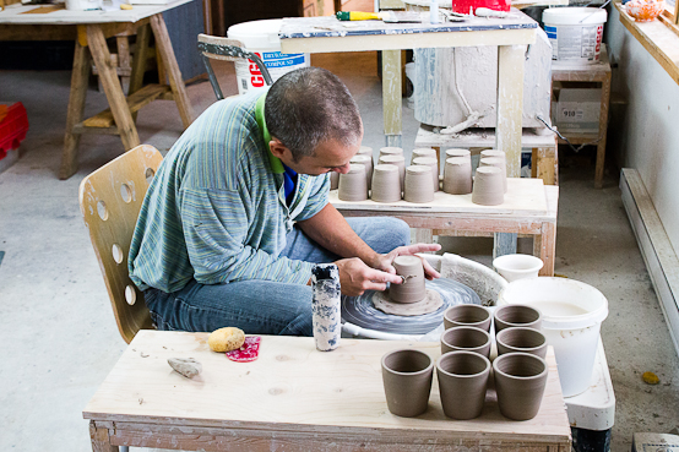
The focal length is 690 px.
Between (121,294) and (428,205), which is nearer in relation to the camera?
(121,294)

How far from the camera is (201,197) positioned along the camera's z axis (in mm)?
1576

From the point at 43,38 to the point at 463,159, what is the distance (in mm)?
3102

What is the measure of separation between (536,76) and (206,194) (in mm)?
2070

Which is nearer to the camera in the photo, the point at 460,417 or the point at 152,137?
the point at 460,417

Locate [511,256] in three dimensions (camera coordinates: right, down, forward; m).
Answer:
(0.49, 0.09, 1.98)

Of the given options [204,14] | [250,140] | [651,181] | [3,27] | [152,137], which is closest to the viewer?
[250,140]

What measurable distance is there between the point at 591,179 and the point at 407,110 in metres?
1.88

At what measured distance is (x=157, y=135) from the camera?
5190mm

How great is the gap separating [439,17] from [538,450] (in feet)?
5.48

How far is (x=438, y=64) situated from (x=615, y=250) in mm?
1183

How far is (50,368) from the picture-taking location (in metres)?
2.44

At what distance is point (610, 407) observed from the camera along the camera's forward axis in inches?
63.2

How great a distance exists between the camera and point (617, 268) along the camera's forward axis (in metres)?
3.03

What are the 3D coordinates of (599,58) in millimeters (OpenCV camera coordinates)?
(1535, -990, 4106)

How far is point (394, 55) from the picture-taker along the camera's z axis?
314 centimetres

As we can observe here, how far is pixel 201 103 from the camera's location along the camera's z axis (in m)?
6.01

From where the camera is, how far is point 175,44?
6.42 metres

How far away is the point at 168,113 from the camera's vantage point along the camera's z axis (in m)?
5.81

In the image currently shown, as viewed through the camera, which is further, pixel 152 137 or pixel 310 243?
pixel 152 137

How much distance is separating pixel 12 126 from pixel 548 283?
13.0 feet

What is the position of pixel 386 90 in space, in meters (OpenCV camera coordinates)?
(0.21, -0.61, 3.12)

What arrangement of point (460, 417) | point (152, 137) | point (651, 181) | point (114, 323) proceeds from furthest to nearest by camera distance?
point (152, 137) > point (651, 181) > point (114, 323) > point (460, 417)
